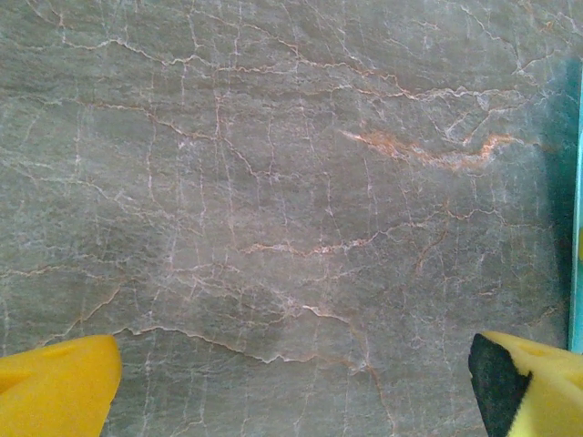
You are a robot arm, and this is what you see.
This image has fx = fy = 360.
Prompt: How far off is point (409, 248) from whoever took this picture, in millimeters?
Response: It's about 173 millimeters away.

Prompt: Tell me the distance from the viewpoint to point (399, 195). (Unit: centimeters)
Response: The depth is 17.3 centimeters.

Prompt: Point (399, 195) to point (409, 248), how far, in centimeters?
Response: Straight line: 2.6 centimeters.

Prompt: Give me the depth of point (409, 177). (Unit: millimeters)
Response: Looks like 177 millimeters.

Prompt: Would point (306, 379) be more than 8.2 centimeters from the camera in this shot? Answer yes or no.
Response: yes

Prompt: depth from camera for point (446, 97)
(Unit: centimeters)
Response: I'd estimate 19.4 centimeters.

